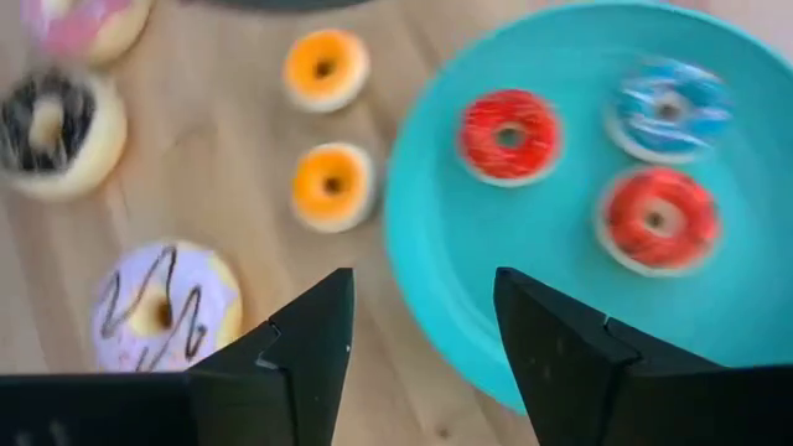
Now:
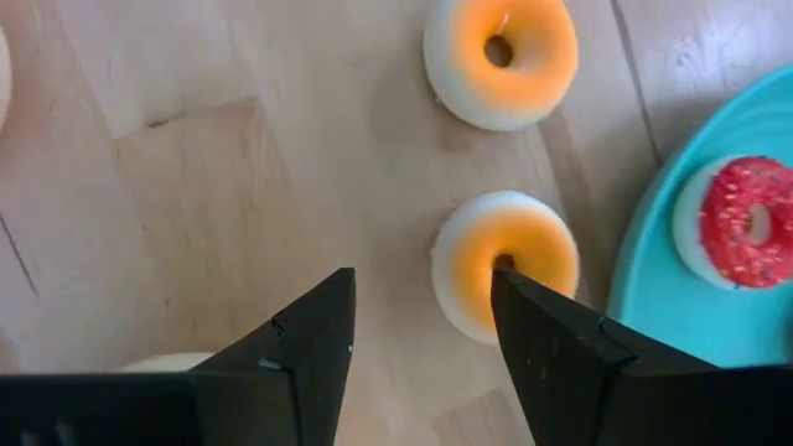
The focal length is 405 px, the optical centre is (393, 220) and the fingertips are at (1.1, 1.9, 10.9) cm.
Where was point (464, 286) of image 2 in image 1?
[301, 197]
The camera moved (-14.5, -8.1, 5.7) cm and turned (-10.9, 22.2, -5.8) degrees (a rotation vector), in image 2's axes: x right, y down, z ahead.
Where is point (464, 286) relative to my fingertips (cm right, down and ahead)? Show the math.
In image 1: (301, 197)
Lens distortion: small
Corrected for the turn = (301, 197) rotated by (10.9, -22.2, 5.8) degrees = (110, 84)
Parallax in x = 110 - 464 = -354 px
Pixels from centre = 110 - 393 = -283 px
Depth = (focal length * move right - pixels from centre * move ahead) / parallax = (405 * (-14.5) - (-283) * 5.7) / (-354) = (-5872.5 - (-1613.1)) / (-354) = -4259.4 / (-354) = 12.0 cm
Right of the camera = (x - centre x) * depth / focal length = (464 - 393) * 12.0 / 405 = 2.1 cm
Down from the camera = (y - centre y) * depth / focal length = (286 - 220) * 12.0 / 405 = 2.0 cm
From the fingertips = (right, down, depth) - fingertips = (2.1, 2.0, 12.0) - (1.1, 1.9, 10.9) = (1.0, 0.1, 1.1) cm
Between the fingers? maybe
